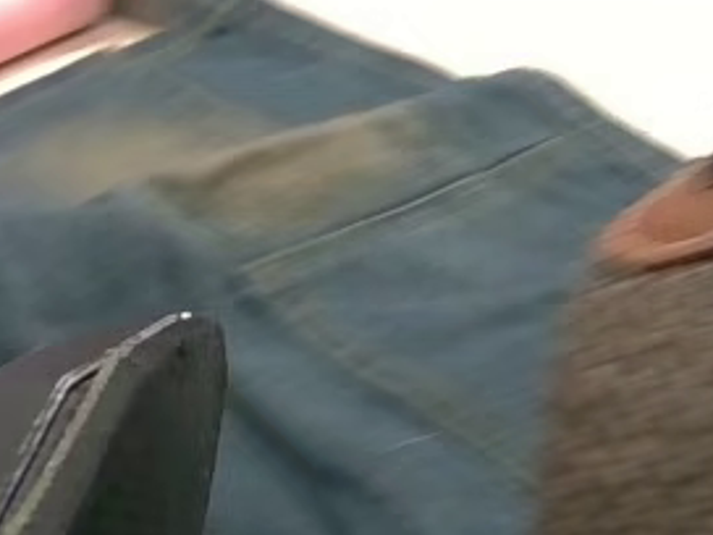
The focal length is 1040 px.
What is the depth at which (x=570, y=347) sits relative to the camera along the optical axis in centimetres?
13.1

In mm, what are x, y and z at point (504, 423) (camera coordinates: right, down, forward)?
(41, 43, 284)

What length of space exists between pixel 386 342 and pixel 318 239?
0.193ft

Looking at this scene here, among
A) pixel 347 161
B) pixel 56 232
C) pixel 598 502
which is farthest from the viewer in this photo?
pixel 347 161

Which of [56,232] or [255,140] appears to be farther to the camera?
[255,140]

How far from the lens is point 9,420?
0.238ft

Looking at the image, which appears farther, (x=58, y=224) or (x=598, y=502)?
(x=58, y=224)

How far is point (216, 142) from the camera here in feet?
1.452

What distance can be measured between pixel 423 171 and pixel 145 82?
6.45 inches

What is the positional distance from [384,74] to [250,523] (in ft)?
0.910

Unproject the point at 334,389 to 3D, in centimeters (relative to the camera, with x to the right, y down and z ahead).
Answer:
(-0.6, 3.5, 30.0)

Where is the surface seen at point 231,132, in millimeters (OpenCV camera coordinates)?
(-52, -56, 449)

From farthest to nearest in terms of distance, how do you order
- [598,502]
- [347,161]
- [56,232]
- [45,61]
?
1. [45,61]
2. [347,161]
3. [56,232]
4. [598,502]

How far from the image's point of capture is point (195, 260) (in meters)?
0.342

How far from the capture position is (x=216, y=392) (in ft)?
0.333

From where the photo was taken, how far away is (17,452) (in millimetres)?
69

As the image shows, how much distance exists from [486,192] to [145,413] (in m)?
0.316

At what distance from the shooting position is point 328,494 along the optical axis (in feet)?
0.868

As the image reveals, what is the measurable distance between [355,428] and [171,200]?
132 millimetres

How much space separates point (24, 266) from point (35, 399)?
0.841 feet

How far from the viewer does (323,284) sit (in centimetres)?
34.0

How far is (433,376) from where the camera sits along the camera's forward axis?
0.993 feet

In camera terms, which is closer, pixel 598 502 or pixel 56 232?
pixel 598 502
